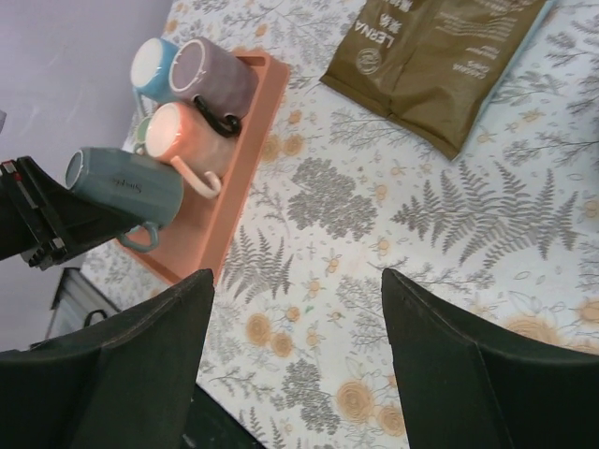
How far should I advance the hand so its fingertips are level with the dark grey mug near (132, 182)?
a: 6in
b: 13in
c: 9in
c
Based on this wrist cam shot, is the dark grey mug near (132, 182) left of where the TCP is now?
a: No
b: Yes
b
